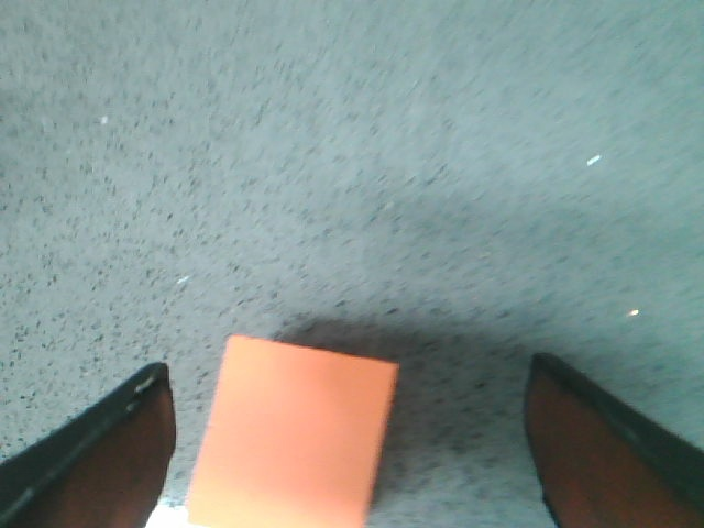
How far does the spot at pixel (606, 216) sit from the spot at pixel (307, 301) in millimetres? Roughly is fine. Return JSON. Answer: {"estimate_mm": 147}
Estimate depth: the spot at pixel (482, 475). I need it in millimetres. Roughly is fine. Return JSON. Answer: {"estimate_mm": 229}
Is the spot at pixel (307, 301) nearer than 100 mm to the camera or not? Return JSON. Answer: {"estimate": false}
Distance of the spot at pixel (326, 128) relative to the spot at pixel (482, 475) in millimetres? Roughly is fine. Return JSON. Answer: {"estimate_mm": 176}
